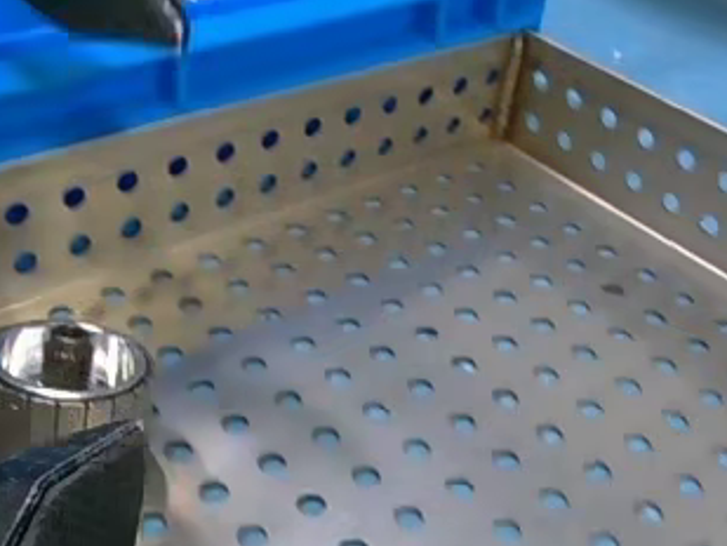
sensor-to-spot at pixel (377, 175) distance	0.308 m
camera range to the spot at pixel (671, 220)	0.288 m
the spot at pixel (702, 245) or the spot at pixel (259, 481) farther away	the spot at pixel (702, 245)
